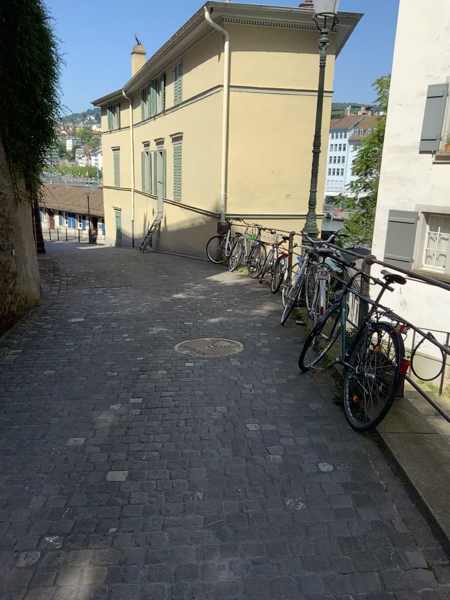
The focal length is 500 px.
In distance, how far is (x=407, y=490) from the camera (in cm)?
248

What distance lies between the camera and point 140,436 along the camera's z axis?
10.1 ft

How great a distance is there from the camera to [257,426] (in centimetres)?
322

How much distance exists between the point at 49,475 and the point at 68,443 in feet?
1.19

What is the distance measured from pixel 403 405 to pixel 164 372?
6.35ft

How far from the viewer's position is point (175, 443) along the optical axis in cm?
301

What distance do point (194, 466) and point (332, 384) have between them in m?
1.61

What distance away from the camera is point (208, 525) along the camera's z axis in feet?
7.35

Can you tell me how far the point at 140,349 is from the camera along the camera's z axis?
493 centimetres

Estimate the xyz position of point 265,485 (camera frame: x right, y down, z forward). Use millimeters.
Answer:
(198, 953, 2551)

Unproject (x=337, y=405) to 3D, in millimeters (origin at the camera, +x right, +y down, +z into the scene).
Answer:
(788, 757, 3535)

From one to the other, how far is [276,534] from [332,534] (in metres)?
0.24

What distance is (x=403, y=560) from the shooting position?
2.00 metres

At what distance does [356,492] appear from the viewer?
2471 millimetres

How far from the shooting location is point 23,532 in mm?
2209

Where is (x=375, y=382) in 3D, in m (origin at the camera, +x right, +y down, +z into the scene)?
(0.92, 0.52, 3.11)

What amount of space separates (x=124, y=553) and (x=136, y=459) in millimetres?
765
